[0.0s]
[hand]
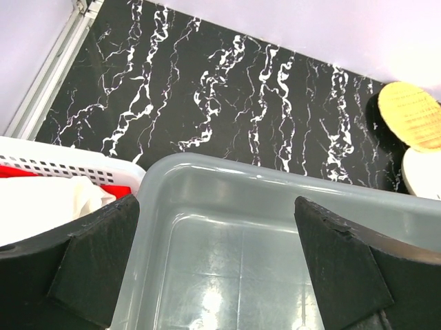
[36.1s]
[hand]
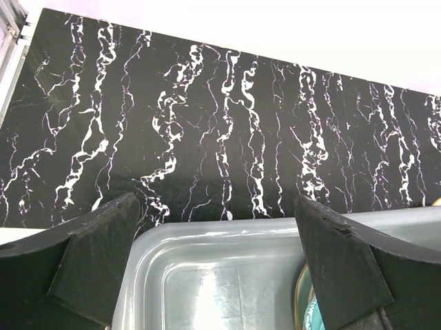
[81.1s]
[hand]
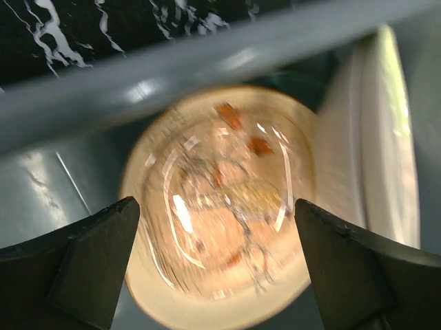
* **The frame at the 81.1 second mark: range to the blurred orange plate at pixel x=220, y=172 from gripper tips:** 6.4 cm
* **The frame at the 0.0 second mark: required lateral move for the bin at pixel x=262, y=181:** right
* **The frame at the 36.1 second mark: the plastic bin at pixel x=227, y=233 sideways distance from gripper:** 0.8 cm right
